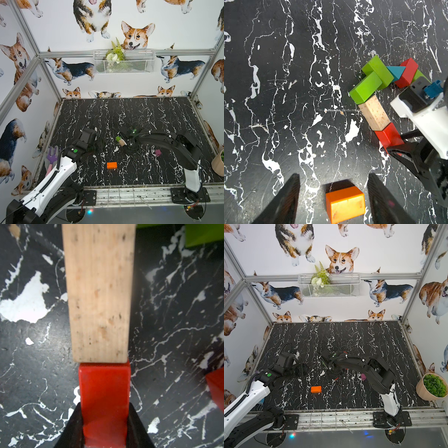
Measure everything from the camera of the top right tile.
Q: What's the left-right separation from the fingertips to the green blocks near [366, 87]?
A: Right 6.0 centimeters
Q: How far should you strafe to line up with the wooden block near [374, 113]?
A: Right 7.5 centimeters
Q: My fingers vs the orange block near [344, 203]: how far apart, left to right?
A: Right 1.6 centimeters
